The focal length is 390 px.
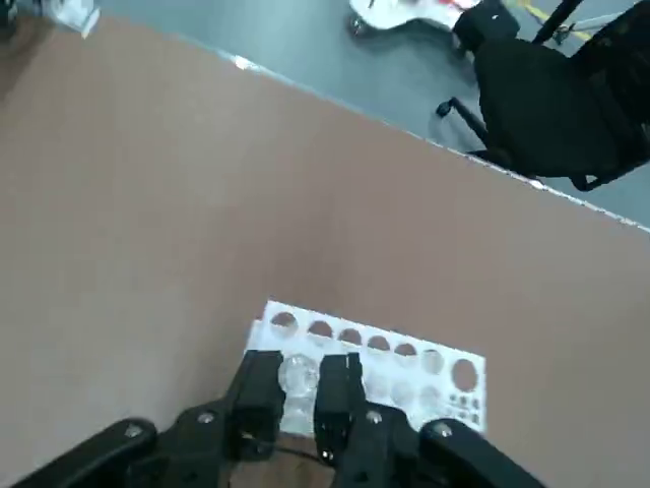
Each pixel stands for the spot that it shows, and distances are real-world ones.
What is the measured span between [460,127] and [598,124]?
0.56 metres

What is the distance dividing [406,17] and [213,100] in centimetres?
154.2

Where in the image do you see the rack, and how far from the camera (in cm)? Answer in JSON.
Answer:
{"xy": [405, 356], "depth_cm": 35.9}

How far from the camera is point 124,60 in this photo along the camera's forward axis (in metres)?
0.47

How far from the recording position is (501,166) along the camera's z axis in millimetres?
1200

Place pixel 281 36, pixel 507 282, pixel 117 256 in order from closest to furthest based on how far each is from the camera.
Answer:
pixel 117 256 < pixel 507 282 < pixel 281 36

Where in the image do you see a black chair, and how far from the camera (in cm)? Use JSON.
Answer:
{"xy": [568, 92], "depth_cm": 131.2}

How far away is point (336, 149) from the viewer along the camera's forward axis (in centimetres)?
53.3

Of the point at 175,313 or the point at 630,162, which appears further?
the point at 630,162

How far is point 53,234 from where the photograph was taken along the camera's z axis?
0.39 m

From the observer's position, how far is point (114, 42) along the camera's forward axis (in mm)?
480

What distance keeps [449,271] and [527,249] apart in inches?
5.96

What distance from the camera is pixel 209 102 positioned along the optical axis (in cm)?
49.4

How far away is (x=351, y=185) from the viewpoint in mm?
521

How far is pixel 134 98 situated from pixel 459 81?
173.6cm

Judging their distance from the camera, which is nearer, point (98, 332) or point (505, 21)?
point (98, 332)

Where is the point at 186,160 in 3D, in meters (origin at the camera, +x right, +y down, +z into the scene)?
(-0.166, -0.103, 0.458)

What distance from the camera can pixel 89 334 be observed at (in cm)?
36.8

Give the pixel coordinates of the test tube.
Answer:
(297, 373)

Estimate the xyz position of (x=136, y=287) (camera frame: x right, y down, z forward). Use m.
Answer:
(-0.194, 0.039, 0.395)
